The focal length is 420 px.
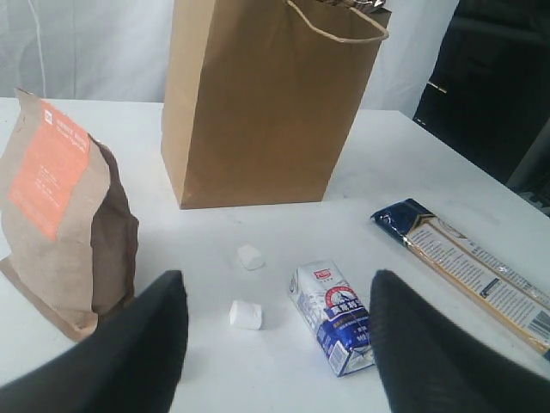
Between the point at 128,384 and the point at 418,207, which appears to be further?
the point at 418,207

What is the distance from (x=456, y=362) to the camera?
0.241 ft

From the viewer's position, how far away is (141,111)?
2.425 ft

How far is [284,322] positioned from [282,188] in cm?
20.0

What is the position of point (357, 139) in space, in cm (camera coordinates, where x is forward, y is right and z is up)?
(85.6, 16.7, 9.5)

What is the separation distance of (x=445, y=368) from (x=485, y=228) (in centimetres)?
66.8

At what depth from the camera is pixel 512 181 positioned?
2.348m

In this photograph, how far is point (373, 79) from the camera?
1034 millimetres

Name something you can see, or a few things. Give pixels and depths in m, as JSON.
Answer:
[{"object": "blue-white carton", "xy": [335, 319], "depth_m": 0.388}]

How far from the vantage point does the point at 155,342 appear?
0.301 ft

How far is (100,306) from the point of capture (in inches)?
13.76

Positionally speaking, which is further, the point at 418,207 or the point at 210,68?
the point at 418,207

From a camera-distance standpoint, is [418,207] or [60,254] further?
[418,207]

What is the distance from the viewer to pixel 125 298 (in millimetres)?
382

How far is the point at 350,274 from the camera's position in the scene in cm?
50.4

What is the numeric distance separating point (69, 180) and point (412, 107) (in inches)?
39.24

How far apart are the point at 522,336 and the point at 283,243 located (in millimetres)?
285

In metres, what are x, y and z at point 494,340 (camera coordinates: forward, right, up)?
(0.467, 0.241, -0.168)
